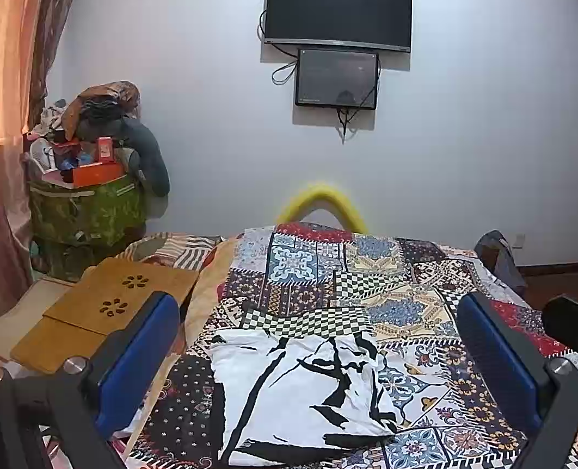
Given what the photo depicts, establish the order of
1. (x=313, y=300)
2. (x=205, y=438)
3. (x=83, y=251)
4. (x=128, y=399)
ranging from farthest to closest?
1. (x=83, y=251)
2. (x=313, y=300)
3. (x=205, y=438)
4. (x=128, y=399)

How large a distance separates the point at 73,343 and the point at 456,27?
2037mm

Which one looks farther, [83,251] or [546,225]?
[546,225]

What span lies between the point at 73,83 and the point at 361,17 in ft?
5.72

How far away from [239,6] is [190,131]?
2.349 ft

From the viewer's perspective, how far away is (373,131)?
1.60 meters

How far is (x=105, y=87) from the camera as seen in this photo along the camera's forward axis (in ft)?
4.64

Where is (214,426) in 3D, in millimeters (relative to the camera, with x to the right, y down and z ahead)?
(-103, 258, 387)

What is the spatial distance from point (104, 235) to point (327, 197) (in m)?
1.14

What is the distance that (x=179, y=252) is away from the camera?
111.2 centimetres

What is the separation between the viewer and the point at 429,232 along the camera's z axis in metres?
1.78

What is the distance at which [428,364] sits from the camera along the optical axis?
19.03 inches

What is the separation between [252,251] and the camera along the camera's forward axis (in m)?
0.95

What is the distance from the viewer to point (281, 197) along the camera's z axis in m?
1.77

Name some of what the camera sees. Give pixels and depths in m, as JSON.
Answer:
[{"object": "patchwork bedspread", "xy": [371, 301], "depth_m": 0.752}]

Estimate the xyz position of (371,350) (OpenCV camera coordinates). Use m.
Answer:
(0.131, 0.192, 0.511)

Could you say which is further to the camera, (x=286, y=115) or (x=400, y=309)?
(x=286, y=115)

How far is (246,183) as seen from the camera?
175.4cm
